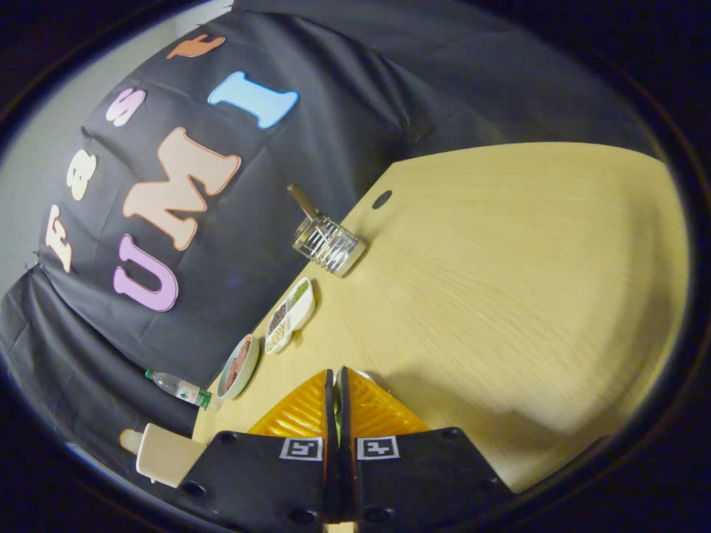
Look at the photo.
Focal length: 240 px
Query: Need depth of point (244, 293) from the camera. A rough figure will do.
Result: ~76 centimetres
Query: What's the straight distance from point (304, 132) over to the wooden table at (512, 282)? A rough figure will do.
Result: ~70 centimetres
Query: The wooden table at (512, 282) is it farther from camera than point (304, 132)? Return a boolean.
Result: false
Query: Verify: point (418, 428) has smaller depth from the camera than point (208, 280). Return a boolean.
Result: true
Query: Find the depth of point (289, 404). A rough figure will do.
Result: ~9 centimetres
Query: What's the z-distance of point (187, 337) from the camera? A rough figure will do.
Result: ~76 centimetres
